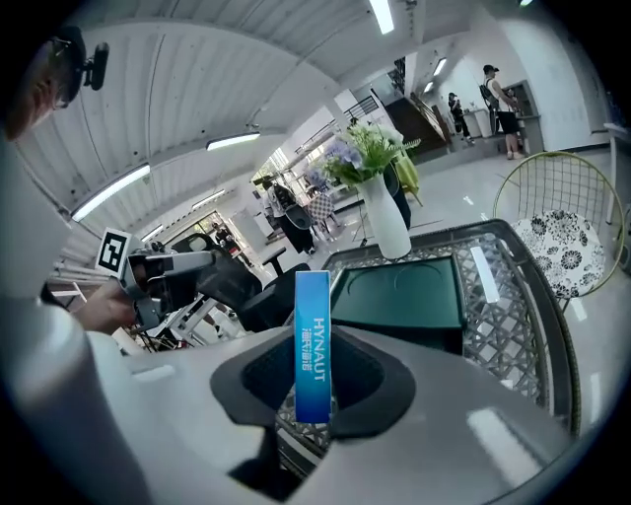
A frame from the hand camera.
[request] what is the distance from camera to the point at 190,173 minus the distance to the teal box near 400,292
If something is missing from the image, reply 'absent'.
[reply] I'd say 2.242 m.
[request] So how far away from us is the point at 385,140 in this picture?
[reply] It's roughly 0.265 m from the lens.
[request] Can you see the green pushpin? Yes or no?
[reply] No.
